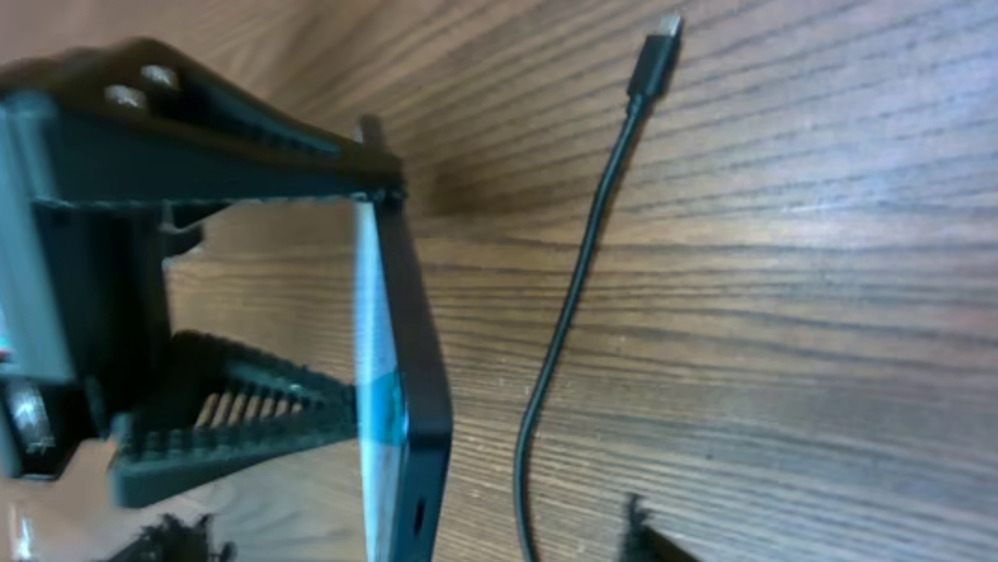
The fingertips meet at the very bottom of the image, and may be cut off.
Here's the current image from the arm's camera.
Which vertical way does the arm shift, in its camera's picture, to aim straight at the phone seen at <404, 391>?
up
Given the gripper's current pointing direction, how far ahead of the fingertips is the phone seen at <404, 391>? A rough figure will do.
0.01 m
